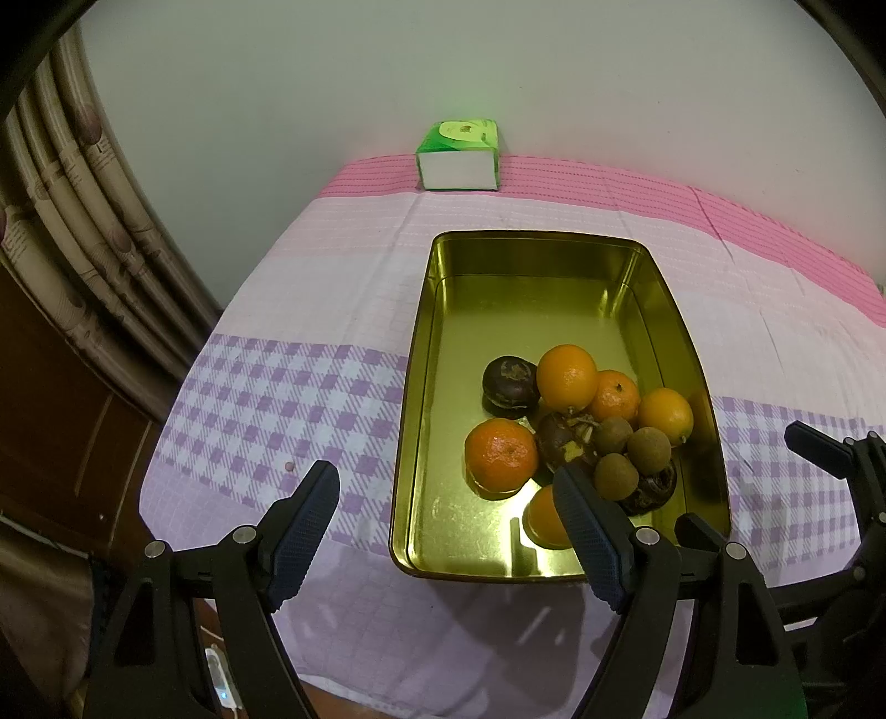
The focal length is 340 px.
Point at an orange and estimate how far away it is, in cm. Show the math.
Location: (567, 370)
Edge pixels: (567, 344), (567, 416)
Apparent span = 416 − 344 = 72 px
Physical span ≈ 4.0 cm
Distance = focal length × physical span ÷ apparent span = 340 × 4.0 ÷ 72 = 18.9 cm
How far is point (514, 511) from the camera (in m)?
0.18
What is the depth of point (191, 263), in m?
0.78
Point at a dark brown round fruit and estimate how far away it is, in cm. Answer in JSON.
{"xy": [509, 378], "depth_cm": 20.3}
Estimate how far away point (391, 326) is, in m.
0.26
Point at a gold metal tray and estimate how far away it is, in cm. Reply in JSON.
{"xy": [499, 293], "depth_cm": 27.1}
